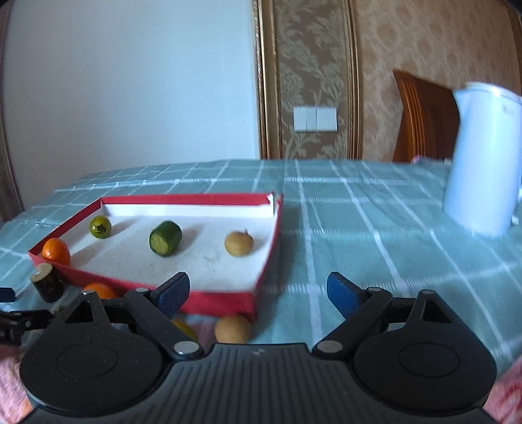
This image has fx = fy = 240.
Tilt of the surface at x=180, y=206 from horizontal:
71°
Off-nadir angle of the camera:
64°
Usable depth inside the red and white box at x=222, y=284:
3.1cm
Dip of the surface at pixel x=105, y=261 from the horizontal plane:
1°
